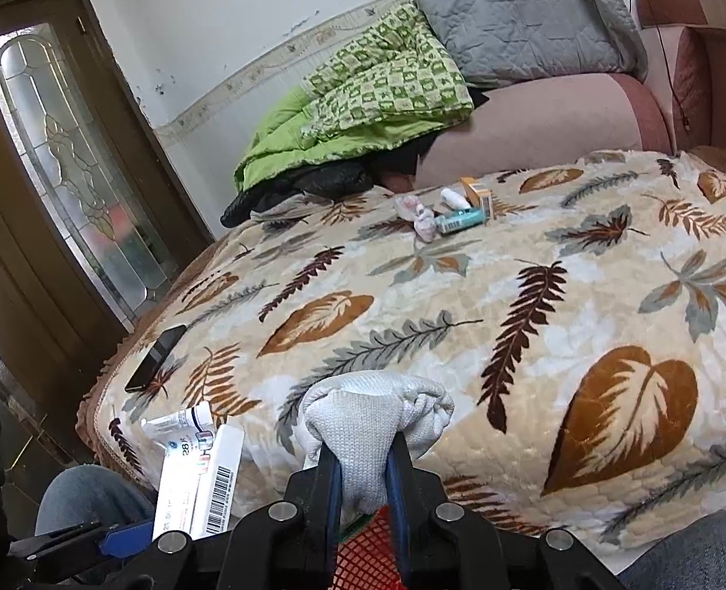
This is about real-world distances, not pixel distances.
- Distance (the point at (252, 431), the point at (202, 391)): 127 millimetres
- the point at (401, 485) vs the point at (236, 384) farther: the point at (236, 384)
- the point at (435, 101) camera distance: 764 millimetres
- real distance the point at (280, 135) to the point at (652, 220): 931 millimetres
